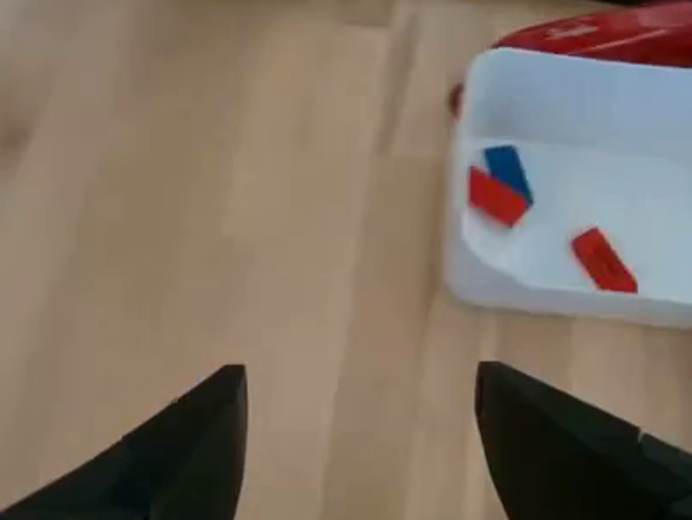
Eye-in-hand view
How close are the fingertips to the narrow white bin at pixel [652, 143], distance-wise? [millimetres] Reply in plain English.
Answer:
Straight-line range from the fingertips to the narrow white bin at pixel [652, 143]: 361 millimetres.
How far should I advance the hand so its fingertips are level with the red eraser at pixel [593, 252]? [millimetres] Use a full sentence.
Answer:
The approach depth from the fingertips to the red eraser at pixel [593, 252] is about 250 millimetres.
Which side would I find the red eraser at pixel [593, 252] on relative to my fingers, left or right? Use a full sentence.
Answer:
Aligning the TCP with the red eraser at pixel [593, 252] requires a shift to the right.
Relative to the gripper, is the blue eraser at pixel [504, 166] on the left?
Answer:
No.
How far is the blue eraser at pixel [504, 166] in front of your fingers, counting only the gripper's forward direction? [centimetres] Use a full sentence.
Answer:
Measured along the approach axis, the fingertips are short of the blue eraser at pixel [504, 166] by 29 centimetres.
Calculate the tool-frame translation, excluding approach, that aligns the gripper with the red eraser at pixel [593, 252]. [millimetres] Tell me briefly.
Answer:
Shift 165 millimetres to the right and 44 millimetres down.
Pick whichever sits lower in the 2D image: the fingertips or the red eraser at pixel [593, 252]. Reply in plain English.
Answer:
In the 2D image, the fingertips appear lower than the red eraser at pixel [593, 252].
